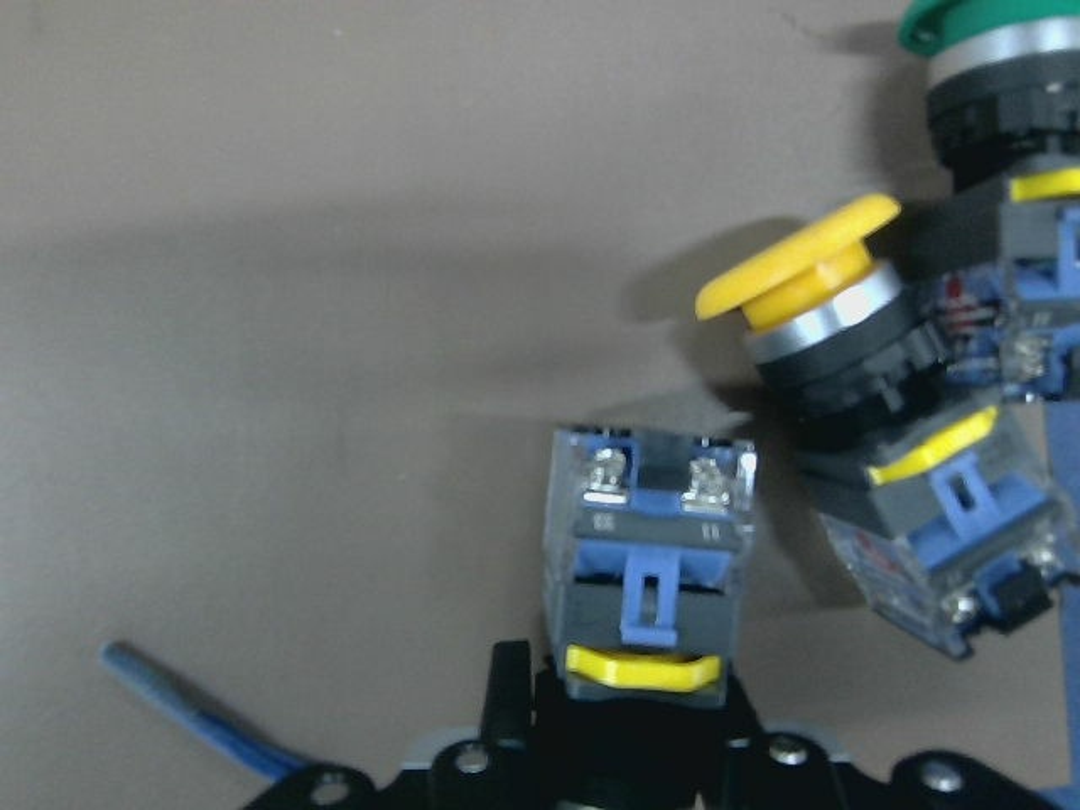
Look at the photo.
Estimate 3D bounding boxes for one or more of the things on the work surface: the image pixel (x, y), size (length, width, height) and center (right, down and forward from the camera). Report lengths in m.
yellow push button switch: [826, 257], [0.034, 0.013, 0.036], [0.044, -0.023, 0.145] m

